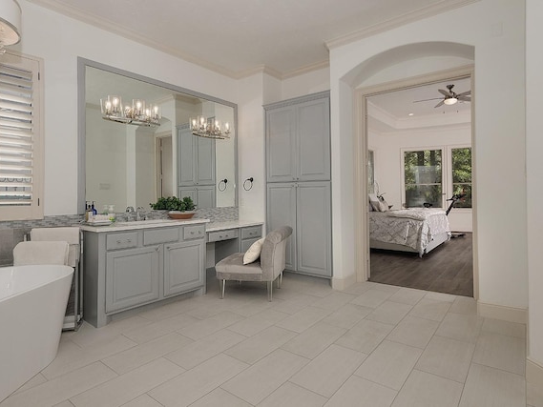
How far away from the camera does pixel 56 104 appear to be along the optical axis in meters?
3.10

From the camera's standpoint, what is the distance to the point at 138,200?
3756 millimetres

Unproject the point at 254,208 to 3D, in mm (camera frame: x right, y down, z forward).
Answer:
(-262, 72, 4912)

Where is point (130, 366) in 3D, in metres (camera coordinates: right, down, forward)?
(-0.98, 1.13, 2.24)

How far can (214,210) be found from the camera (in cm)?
466

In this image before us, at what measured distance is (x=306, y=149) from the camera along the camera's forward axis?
4347 millimetres

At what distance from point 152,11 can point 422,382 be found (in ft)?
13.0

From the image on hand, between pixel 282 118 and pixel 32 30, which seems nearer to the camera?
pixel 32 30

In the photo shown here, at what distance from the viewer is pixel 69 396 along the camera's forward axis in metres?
1.90

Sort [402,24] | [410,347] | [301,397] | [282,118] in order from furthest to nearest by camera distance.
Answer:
[282,118]
[402,24]
[410,347]
[301,397]

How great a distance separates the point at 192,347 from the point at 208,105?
3.27 meters

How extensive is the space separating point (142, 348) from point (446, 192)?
8820 millimetres

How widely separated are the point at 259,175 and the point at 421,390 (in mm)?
3438

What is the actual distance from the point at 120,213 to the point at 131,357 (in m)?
1.72

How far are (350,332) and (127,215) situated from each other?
263 cm

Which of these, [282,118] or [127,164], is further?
[282,118]

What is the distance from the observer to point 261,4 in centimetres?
320

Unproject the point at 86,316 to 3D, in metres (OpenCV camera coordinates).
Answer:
(-1.76, 1.08, 3.05)

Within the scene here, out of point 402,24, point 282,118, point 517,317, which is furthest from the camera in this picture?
point 282,118

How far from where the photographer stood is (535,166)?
195cm

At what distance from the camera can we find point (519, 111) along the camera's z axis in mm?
2949

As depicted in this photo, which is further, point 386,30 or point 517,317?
point 386,30

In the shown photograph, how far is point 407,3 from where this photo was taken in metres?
3.25
